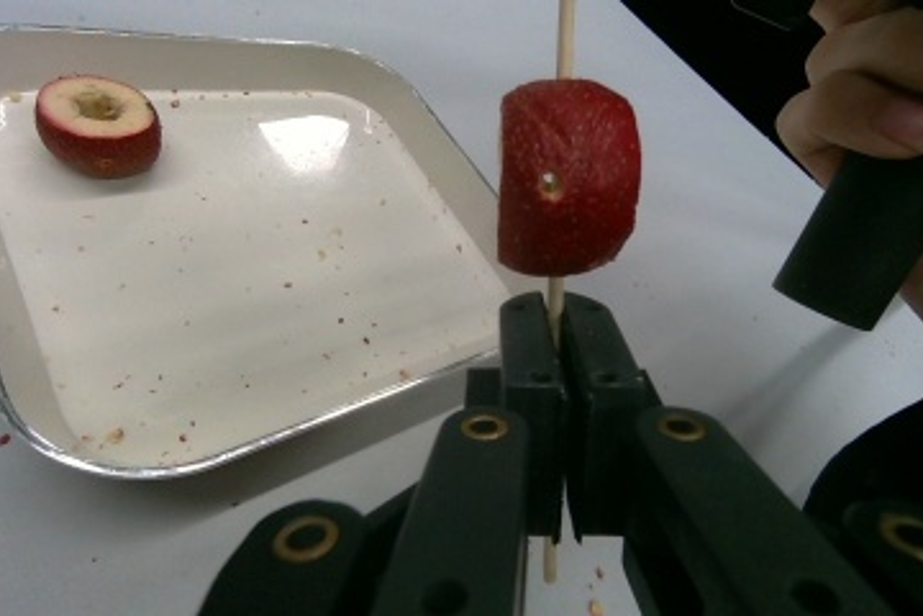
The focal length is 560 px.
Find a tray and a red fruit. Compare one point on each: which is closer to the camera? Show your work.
Tray: at (214, 299), depth ≈ 15.3 cm
Red fruit: at (570, 137), depth ≈ 7.8 cm
Compare the depths: 7.8 < 15.3
Closer: red fruit
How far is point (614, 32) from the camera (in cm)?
44.4
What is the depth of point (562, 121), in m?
0.08
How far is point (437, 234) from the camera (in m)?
0.21
